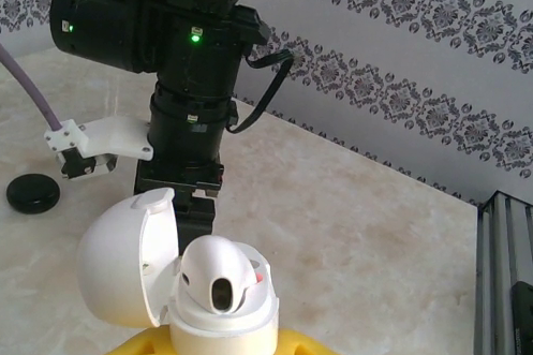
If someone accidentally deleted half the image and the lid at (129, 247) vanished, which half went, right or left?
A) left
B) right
A)
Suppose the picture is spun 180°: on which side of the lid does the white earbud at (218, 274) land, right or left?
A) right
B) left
B)
